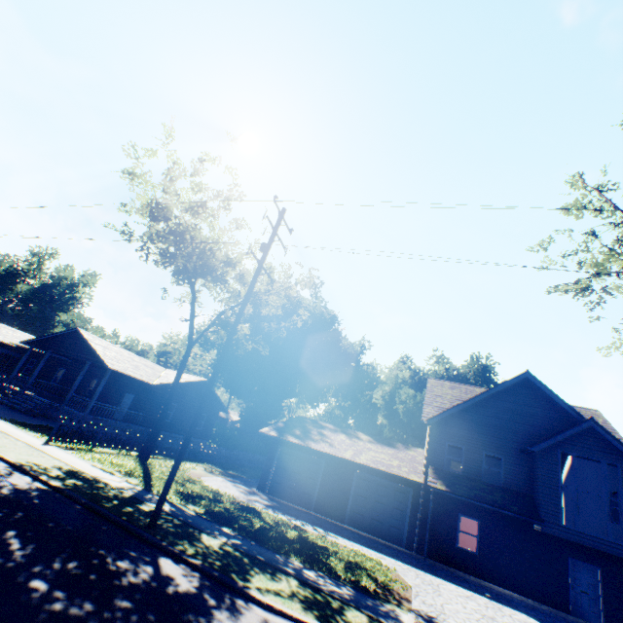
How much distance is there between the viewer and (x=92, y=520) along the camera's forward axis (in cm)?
839

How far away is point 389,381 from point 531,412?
3998 cm

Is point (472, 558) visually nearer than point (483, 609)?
No

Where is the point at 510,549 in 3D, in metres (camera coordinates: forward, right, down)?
(15.93, 10.18, 12.17)

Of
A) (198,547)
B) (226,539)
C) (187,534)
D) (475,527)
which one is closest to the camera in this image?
(198,547)

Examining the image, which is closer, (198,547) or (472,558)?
(198,547)

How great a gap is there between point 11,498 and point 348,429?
2099 cm

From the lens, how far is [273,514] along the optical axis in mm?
15227

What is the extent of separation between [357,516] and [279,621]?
45.3 ft

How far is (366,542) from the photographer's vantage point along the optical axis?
15719 mm

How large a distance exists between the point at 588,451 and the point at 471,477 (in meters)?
5.85

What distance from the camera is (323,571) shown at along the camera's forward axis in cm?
973

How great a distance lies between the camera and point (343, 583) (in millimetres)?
9211

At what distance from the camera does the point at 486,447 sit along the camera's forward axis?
59.9 feet

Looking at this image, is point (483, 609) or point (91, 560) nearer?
point (91, 560)

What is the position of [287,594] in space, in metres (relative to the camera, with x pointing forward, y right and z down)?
(7.47, -0.57, 6.78)

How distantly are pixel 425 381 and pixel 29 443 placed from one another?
53.7 m

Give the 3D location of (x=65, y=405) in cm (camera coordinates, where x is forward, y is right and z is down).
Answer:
(2253, -1778, 679)

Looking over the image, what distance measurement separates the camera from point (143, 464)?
17.0 meters

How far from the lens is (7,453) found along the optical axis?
446 inches

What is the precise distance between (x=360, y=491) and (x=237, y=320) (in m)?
14.4

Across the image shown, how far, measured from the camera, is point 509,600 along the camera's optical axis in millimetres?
13602

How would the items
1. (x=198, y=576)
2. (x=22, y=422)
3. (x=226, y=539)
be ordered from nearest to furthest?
(x=198, y=576) < (x=226, y=539) < (x=22, y=422)
